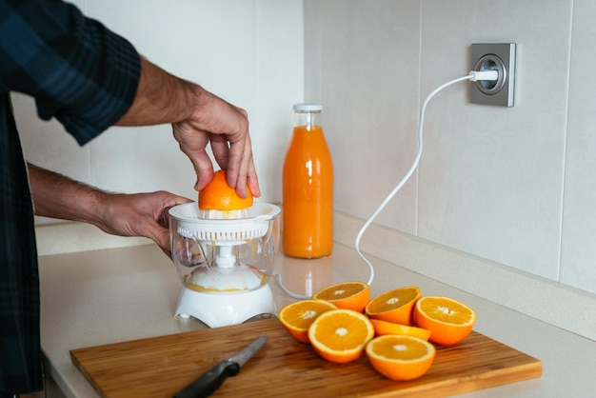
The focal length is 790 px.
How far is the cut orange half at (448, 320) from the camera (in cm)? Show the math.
Opposite edges: (413, 320), (475, 320)
Real size ≈ 8.1 cm
Apparent size = 475 - 413 = 62 px
Distance = focal length * real size / apparent size = 790 * 8.1 / 62 = 103.2 cm
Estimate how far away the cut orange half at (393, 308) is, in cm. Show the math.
Opposite edges: (366, 306), (414, 305)
Real size ≈ 6.5 cm
Apparent size = sqrt((414 - 366)^2 + (306 - 305)^2) = 48 px
Distance = focal length * real size / apparent size = 790 * 6.5 / 48 = 107.0 cm
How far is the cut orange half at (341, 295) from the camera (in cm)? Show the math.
Opposite edges: (314, 294), (367, 305)
Real size ≈ 7.7 cm
Apparent size = sqrt((367 - 314)^2 + (305 - 294)^2) = 54 px
Distance = focal length * real size / apparent size = 790 * 7.7 / 54 = 112.6 cm
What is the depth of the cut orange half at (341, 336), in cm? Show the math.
Opposite edges: (307, 335), (374, 335)
Real size ≈ 8.3 cm
Apparent size = 374 - 307 = 67 px
Distance = focal length * real size / apparent size = 790 * 8.3 / 67 = 97.9 cm
